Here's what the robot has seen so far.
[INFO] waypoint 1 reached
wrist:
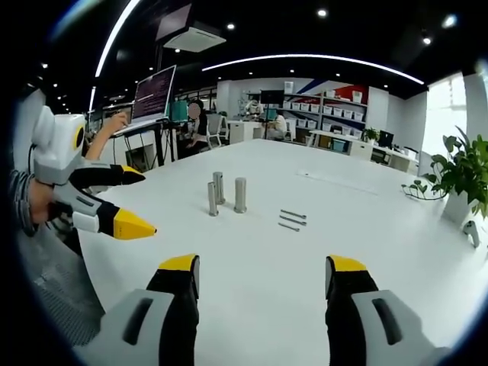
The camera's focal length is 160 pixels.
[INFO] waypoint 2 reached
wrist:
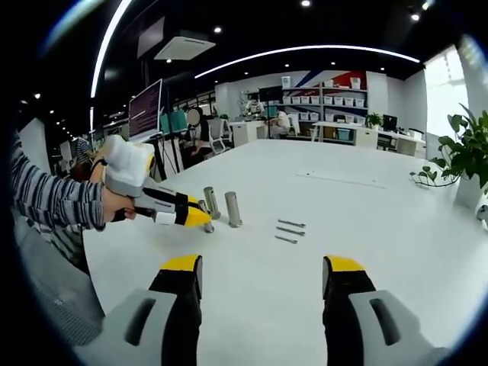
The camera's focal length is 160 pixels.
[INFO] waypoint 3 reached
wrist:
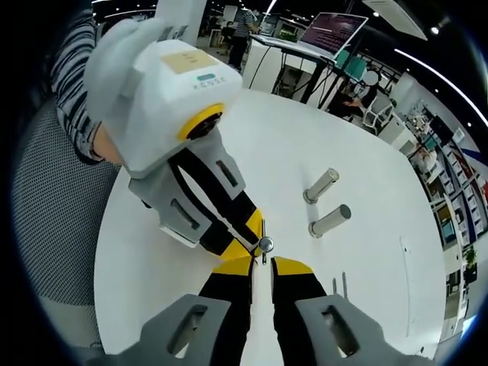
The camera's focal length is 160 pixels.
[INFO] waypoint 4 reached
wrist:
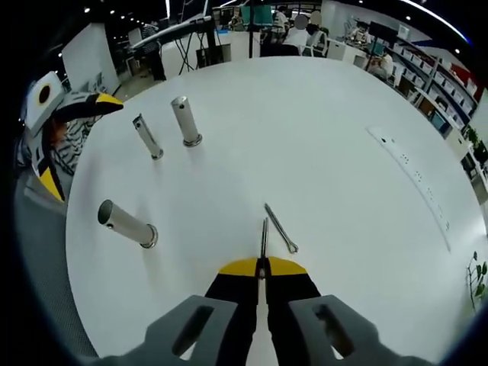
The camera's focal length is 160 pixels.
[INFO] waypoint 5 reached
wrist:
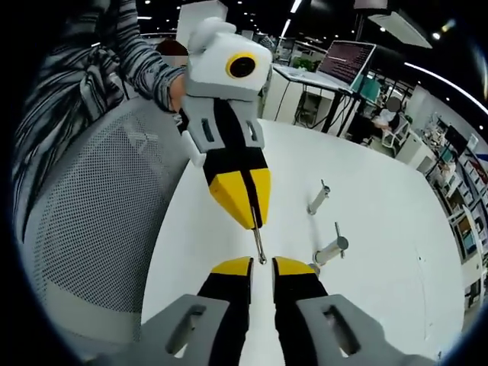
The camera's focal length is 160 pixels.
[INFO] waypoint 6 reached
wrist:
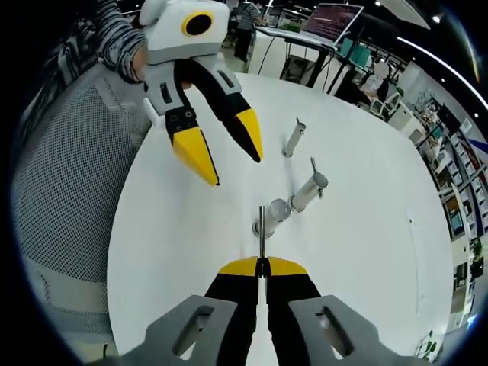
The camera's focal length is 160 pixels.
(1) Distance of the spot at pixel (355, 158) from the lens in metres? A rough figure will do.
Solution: 0.3 m
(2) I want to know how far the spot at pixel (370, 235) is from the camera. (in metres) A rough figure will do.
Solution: 0.2 m
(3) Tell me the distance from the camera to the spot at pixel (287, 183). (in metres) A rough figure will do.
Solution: 0.2 m
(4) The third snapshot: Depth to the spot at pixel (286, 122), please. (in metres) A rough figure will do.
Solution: 0.3 m
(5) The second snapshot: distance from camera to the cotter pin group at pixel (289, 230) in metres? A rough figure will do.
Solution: 0.3 m
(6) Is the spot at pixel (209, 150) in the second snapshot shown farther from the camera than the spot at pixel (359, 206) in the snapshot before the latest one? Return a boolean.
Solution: True
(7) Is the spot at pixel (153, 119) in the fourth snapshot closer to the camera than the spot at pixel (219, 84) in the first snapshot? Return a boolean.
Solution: True
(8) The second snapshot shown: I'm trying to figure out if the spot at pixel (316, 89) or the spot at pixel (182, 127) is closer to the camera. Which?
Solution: The spot at pixel (182, 127)
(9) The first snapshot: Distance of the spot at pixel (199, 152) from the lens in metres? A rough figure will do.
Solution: 2.3 m
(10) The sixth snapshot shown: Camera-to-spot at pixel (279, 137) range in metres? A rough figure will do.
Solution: 0.3 m
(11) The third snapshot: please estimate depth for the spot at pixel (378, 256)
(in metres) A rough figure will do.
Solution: 0.2 m
